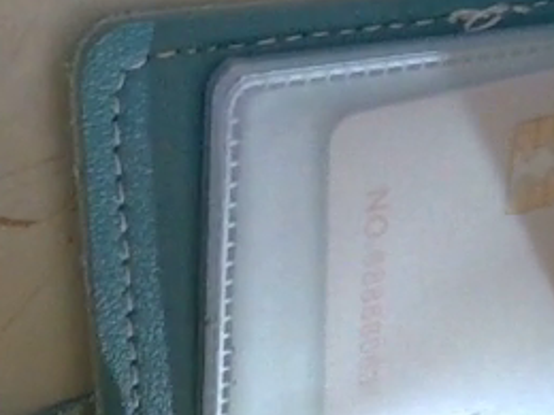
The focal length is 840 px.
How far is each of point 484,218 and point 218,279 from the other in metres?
0.03

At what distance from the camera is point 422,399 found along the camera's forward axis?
0.10 metres

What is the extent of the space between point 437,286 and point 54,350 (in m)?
0.04

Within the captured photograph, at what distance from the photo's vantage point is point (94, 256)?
80 mm

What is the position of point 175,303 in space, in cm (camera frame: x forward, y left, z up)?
(8.4, 1.0, -1.0)

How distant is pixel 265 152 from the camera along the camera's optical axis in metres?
0.08

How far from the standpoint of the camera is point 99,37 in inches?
2.87

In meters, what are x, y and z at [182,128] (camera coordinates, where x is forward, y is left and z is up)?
(0.078, 0.009, 0.007)

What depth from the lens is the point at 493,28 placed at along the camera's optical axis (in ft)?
0.30

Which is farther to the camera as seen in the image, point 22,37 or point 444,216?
point 444,216

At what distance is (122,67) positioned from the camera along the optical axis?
74 millimetres

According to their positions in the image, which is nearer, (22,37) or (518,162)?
(22,37)

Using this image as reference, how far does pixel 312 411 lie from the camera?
0.09 meters

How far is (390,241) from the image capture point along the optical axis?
9.0cm

